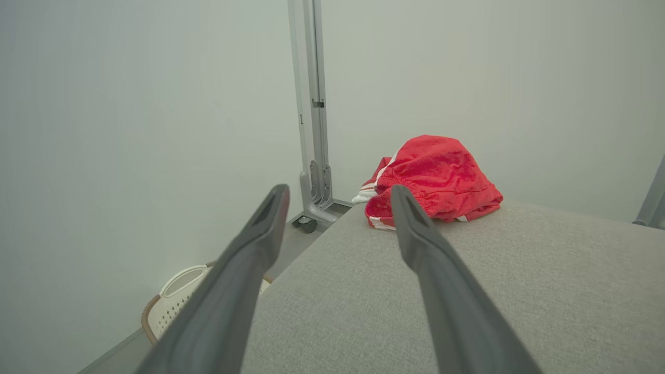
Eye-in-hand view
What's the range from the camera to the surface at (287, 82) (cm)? 83.8 centimeters
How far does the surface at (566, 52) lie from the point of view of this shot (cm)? 58.7 centimeters
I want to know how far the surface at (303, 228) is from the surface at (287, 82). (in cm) 57.1 centimeters
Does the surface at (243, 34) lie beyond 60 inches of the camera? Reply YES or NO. NO
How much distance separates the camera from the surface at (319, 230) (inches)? 41.4 inches
